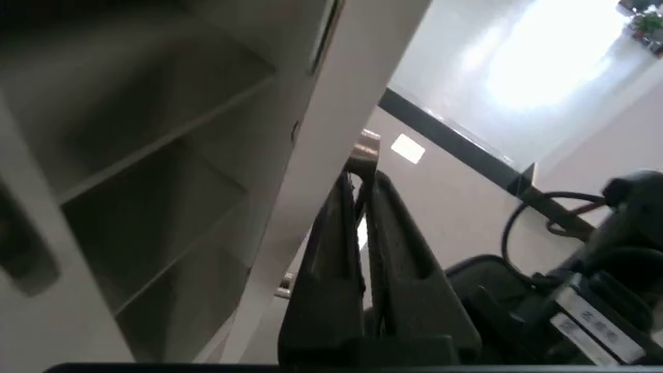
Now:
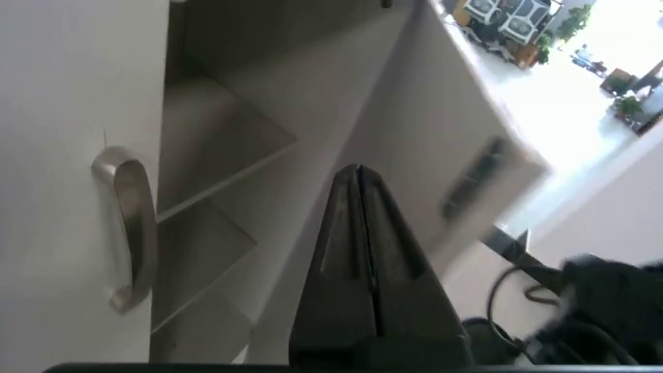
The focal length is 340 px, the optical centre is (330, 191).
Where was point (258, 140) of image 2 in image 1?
[227, 71]
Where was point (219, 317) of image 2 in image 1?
[217, 268]
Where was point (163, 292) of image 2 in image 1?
[147, 249]
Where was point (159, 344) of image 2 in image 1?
[157, 299]
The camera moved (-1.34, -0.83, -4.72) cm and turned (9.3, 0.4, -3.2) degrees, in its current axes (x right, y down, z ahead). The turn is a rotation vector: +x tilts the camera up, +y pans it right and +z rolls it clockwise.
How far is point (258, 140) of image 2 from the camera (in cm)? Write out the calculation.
Match in image 1: (227, 71)
Lens distortion: small
Without the rotation = (227, 71) rotated by (-9.3, -0.4, 3.2) degrees = (234, 125)
Parallax in x = 234 - 258 = -24 px
Pixels from centre = 234 - 330 = -96 px
Depth = (focal length * move right - pixels from centre * move ahead) / parallax = (340 * (-1.34) - (-96) * (-4.72)) / (-24) = (-455.6 - 453.12) / (-24) = -908.72 / (-24) = 37.9 cm
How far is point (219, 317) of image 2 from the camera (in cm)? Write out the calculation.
Match in image 1: (217, 268)
Lens distortion: small
Without the rotation = (217, 268) rotated by (-9.3, -0.4, 3.2) degrees = (203, 322)
Parallax in x = 203 - 219 = -16 px
Pixels from centre = 203 - 330 = -127 px
Depth = (focal length * move right - pixels from centre * move ahead) / parallax = (340 * (-1.34) - (-127) * (-4.72)) / (-16) = (-455.6 - 599.44) / (-16) = -1055.04 / (-16) = 65.9 cm
